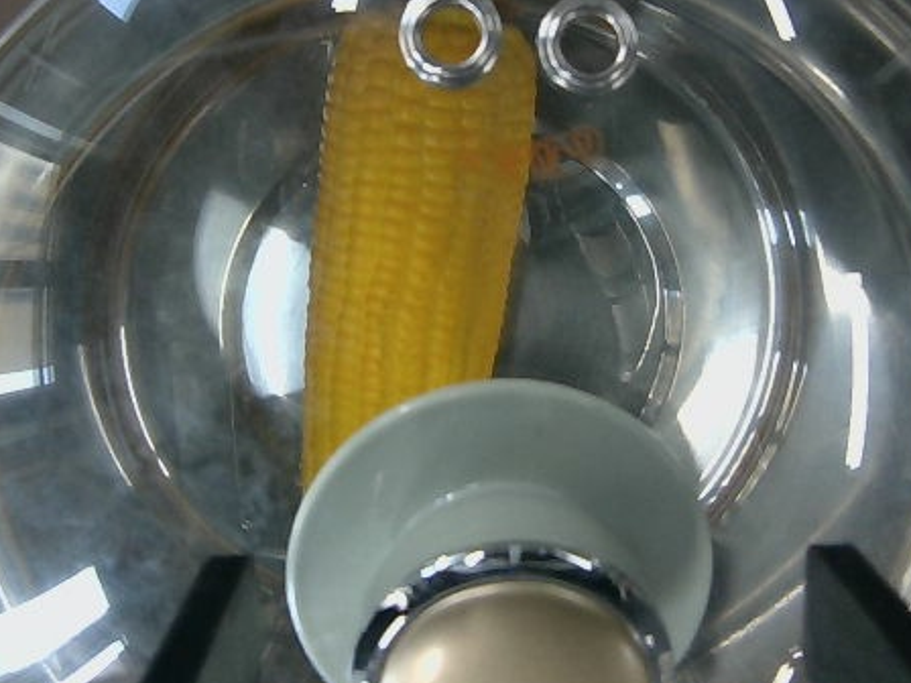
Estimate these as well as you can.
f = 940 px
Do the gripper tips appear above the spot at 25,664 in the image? yes
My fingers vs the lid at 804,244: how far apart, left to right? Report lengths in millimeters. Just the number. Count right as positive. +79
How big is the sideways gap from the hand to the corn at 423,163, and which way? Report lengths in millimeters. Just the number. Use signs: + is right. -19
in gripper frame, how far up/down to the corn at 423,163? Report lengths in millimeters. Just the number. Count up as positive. +68
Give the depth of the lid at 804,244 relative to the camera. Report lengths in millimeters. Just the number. 245
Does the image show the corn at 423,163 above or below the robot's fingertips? above
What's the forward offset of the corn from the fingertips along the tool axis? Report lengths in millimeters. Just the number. 57
